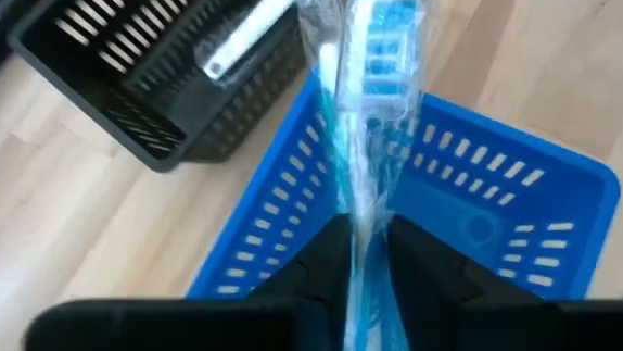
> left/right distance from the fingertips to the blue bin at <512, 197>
right by 62 millimeters
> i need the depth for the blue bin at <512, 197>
145 millimeters
